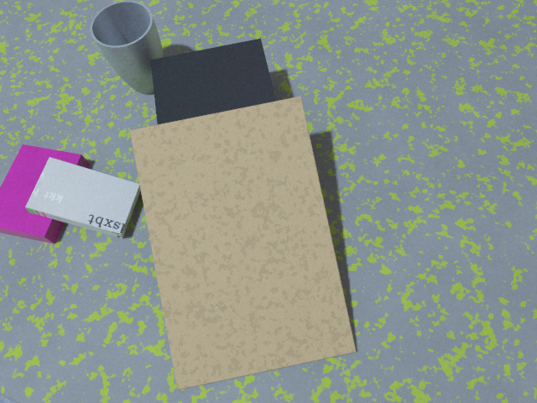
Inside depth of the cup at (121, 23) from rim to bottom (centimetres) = 7 cm
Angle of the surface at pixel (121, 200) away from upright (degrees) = 73 deg
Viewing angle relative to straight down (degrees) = 25 deg
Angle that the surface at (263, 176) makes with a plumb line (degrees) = 70 deg
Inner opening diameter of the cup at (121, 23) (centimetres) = 5 cm
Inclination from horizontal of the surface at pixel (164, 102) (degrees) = 0 deg
